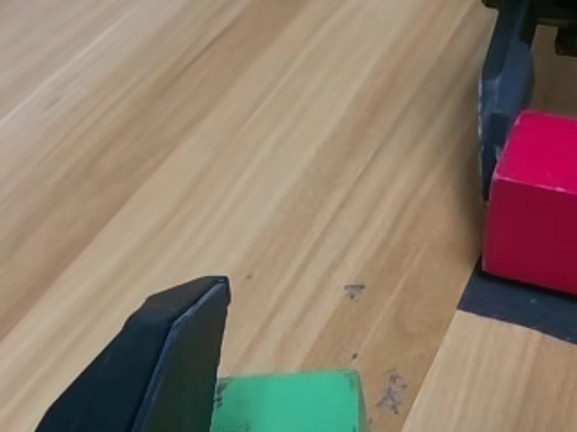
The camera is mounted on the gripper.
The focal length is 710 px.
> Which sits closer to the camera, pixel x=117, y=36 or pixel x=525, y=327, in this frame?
Looks like pixel x=525, y=327.
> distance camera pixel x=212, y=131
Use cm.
That's 31.4 cm.
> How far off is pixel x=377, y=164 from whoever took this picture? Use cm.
About 28.2 cm from the camera.
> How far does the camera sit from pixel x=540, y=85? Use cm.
About 30.1 cm from the camera.
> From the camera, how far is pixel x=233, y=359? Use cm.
22.8 cm or so.
